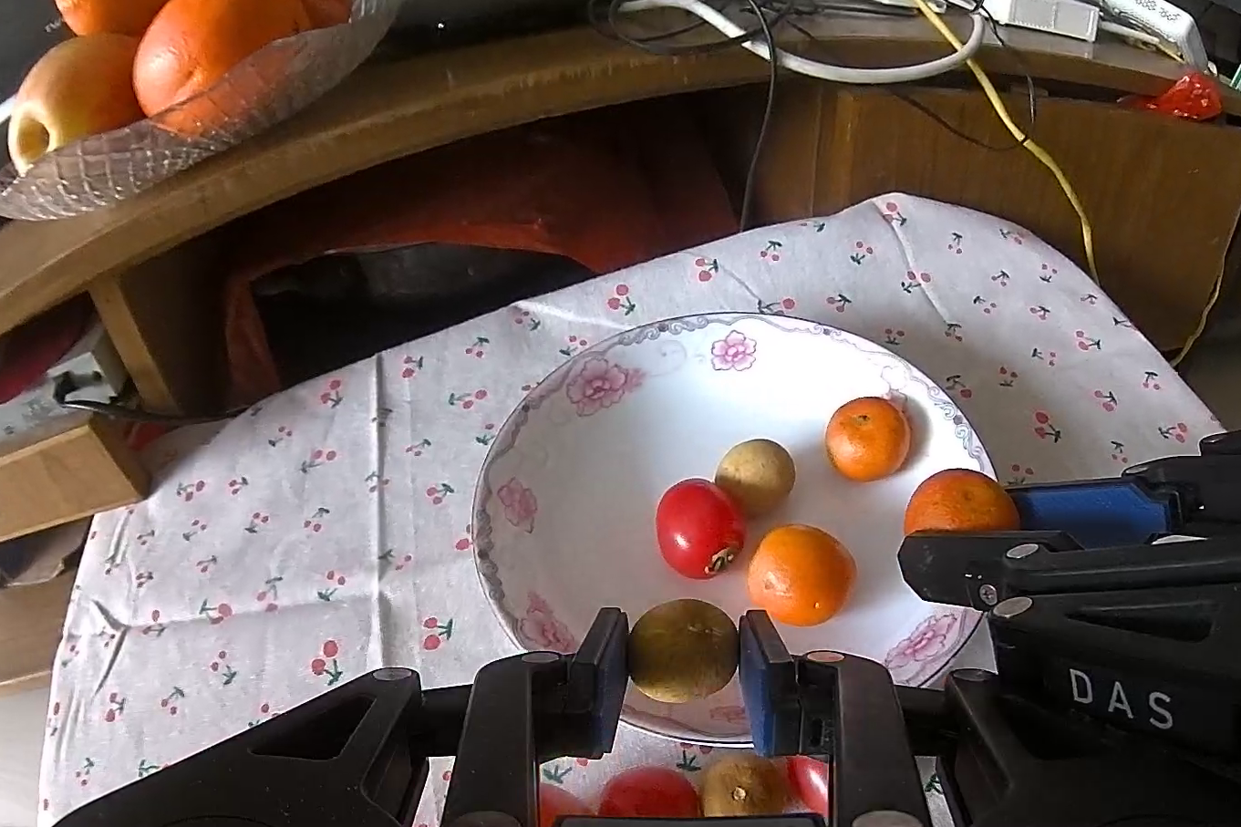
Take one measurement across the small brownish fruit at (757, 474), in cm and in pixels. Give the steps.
True span ≈ 2.7 cm
Edge pixels: (731, 447), (784, 502)
Apparent span = √((784 - 731)² + (502 - 447)²) = 76 px
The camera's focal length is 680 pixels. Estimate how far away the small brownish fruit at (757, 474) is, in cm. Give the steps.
Depth = focal length × true span / apparent span = 680 × 2.7 / 76 = 24.2 cm
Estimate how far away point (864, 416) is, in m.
0.248
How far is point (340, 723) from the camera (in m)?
0.082
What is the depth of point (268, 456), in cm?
29.4
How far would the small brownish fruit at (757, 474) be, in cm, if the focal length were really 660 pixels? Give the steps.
Depth = focal length × true span / apparent span = 660 × 2.7 / 76 = 23.4 cm
